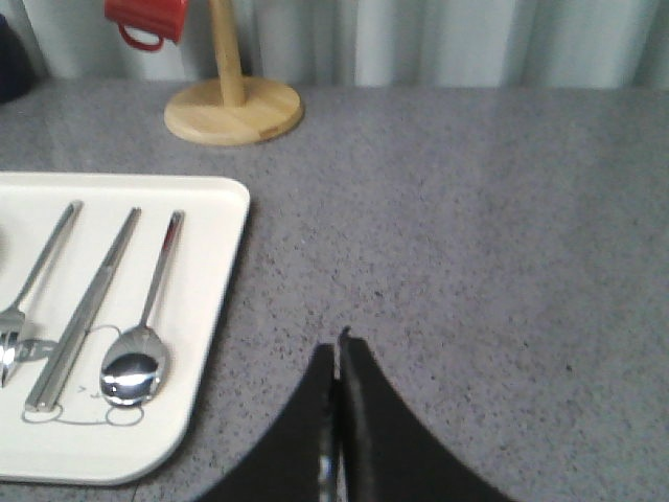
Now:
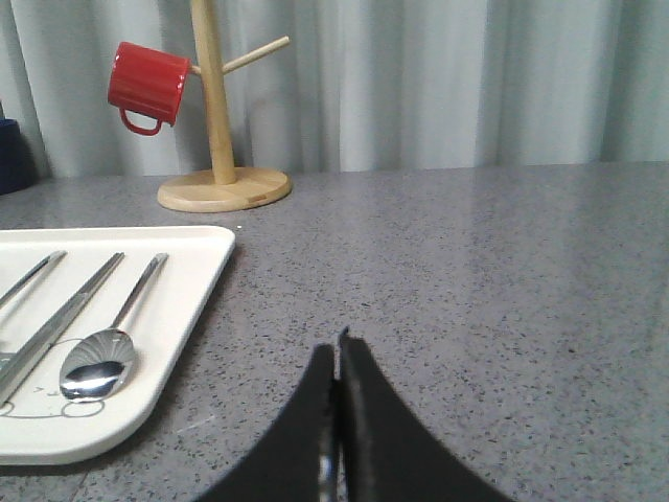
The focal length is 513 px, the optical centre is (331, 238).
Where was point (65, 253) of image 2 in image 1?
[82, 204]
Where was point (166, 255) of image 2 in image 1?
[183, 215]
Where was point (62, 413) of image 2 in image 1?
[106, 420]
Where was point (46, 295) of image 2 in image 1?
[70, 263]
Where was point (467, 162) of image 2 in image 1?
[492, 77]
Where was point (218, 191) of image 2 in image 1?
[228, 119]
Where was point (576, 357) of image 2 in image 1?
[572, 376]
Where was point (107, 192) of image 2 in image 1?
[110, 106]
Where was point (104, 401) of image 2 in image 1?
[142, 407]
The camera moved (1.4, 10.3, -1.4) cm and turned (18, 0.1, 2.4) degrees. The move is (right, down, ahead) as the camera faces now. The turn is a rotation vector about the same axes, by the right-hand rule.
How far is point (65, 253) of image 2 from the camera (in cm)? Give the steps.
In image 1: (82, 204)
Lens distortion: small
With the camera's turn undone = (82, 204) rotated by (-18, -0.1, -2.4) degrees = (75, 379)
Shift in y = 379 - 253 = 126 px
Pixels from centre = 379 - 238 = 141 px
Depth = (focal length * move down - pixels from centre * move ahead) / shift = (513 * 10.3 - 141 * (-1.4)) / 126 = (5283.9 - (-197.4)) / 126 = 5481.3 / 126 = 43.5 cm
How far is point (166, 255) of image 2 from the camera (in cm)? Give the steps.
In image 1: (183, 215)
Lens distortion: small
With the camera's turn undone = (183, 215) rotated by (-18, -0.1, -2.4) degrees = (179, 386)
Shift in y = 386 - 255 = 131 px
Pixels from centre = 386 - 238 = 148 px
Depth = (focal length * move down - pixels from centre * move ahead) / shift = (513 * 10.3 - 148 * (-1.4)) / 131 = (5283.9 - (-207.2)) / 131 = 5491.1 / 131 = 41.9 cm
